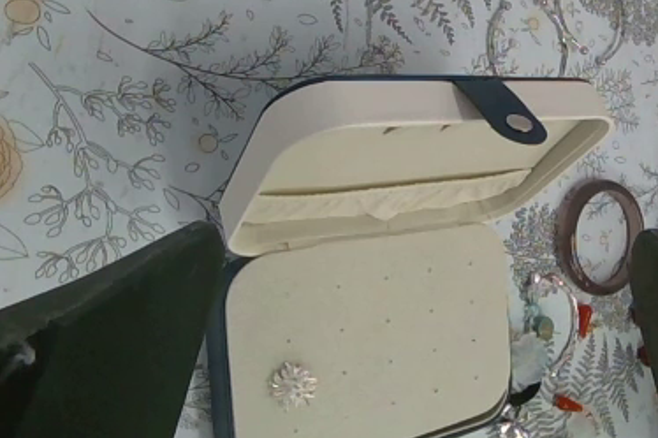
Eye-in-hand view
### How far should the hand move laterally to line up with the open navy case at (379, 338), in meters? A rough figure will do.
0.02m to the left

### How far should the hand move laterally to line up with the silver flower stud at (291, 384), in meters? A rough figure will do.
0.06m to the left

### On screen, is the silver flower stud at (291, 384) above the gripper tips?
Nope

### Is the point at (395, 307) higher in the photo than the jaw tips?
Nope

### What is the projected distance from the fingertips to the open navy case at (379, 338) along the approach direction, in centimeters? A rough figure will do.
~6cm

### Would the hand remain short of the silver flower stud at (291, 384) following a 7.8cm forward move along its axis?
Nope

